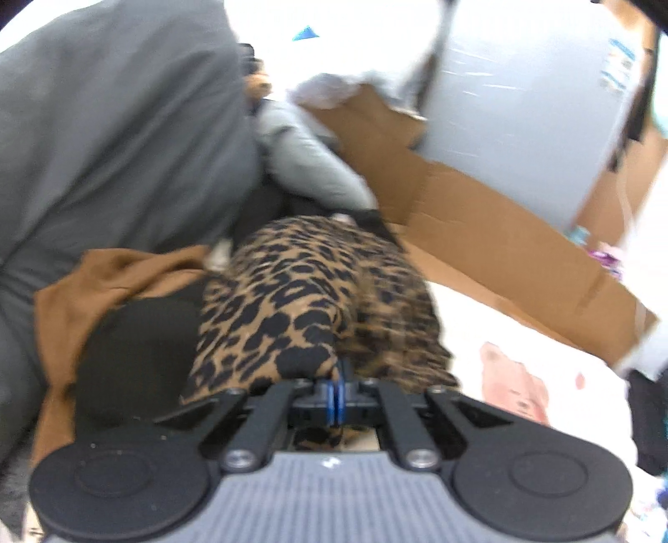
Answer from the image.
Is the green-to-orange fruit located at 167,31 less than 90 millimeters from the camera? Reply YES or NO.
I don't see a green-to-orange fruit.

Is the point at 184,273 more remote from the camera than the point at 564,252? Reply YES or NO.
NO.

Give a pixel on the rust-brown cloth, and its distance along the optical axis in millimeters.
108,276, 252 millimeters

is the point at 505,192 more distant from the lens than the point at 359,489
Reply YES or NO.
YES.

